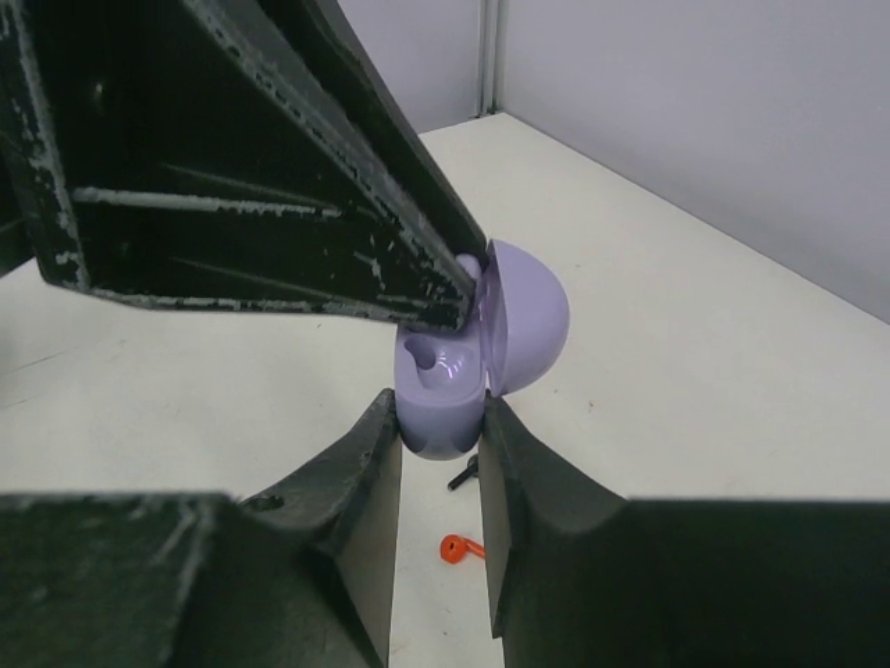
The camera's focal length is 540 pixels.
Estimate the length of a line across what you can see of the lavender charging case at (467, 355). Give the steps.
True size: about 4.9 cm
Opposite edges: (402, 433), (544, 265)
Size in pixels = sqrt((544 - 402)^2 + (433 - 265)^2) = 220 px
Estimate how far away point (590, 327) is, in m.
0.472
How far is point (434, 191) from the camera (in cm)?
12.9
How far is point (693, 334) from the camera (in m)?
0.466
